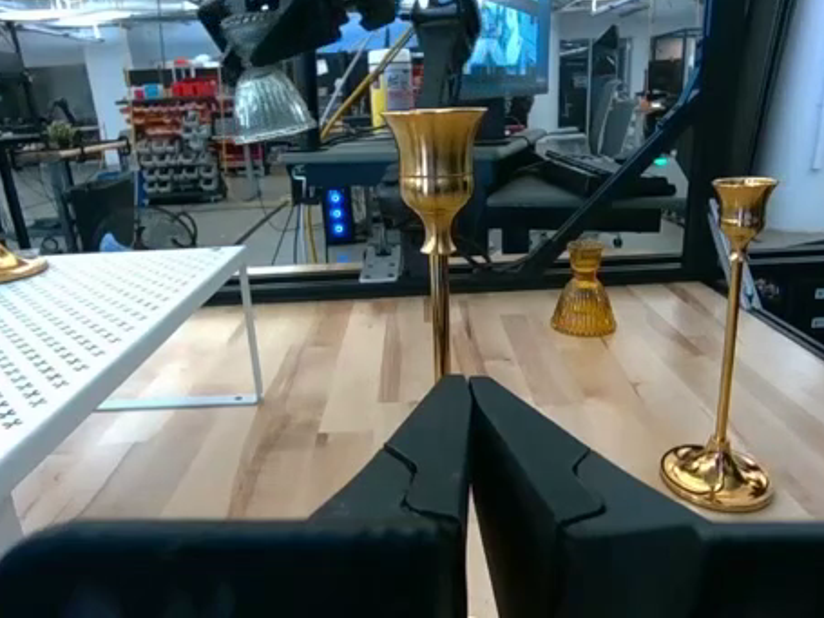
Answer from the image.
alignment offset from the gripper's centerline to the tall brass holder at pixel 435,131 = 0 cm to the left, then 4 cm up
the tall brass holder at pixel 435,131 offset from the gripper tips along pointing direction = 8 cm
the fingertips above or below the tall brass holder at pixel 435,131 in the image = below
